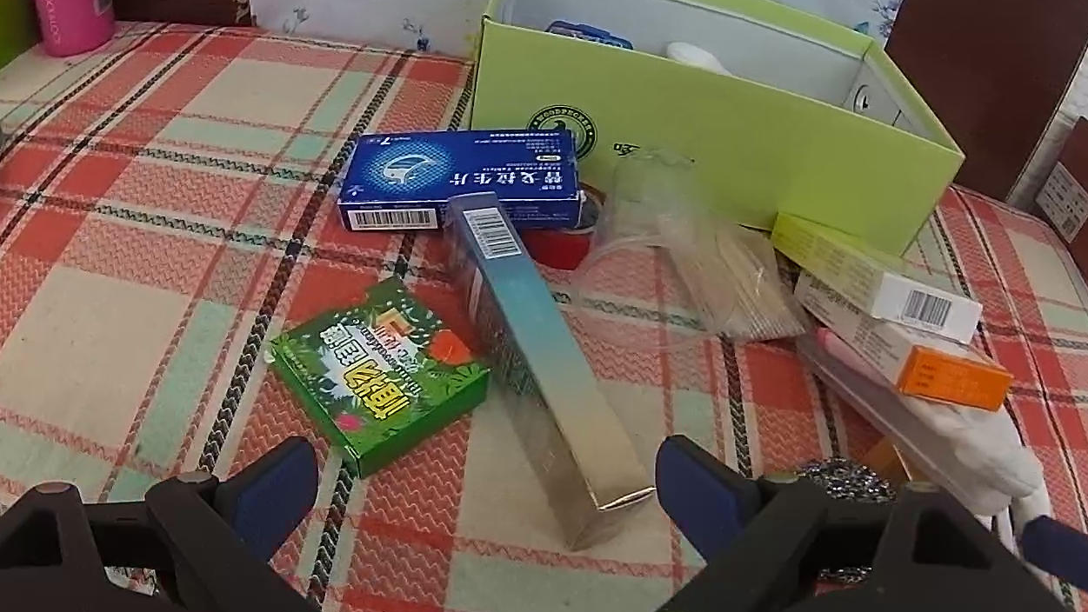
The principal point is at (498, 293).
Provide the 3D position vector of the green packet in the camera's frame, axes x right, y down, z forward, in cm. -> (-4.0, 3.0, 23.2)
